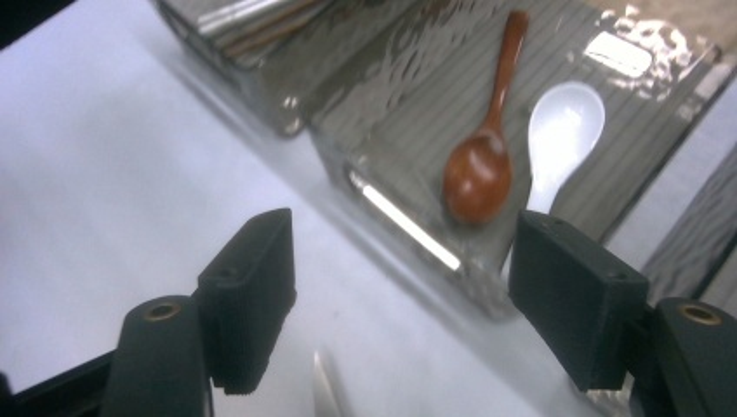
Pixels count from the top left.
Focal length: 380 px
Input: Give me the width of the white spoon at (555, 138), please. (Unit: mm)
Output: approx. 36 mm
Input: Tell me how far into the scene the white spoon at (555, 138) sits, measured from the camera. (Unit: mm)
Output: approx. 237 mm
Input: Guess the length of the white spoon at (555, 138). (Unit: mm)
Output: approx. 81 mm
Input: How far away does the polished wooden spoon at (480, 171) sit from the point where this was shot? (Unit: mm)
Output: approx. 228 mm
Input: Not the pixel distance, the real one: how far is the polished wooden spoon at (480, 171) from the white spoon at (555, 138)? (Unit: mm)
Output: approx. 55 mm
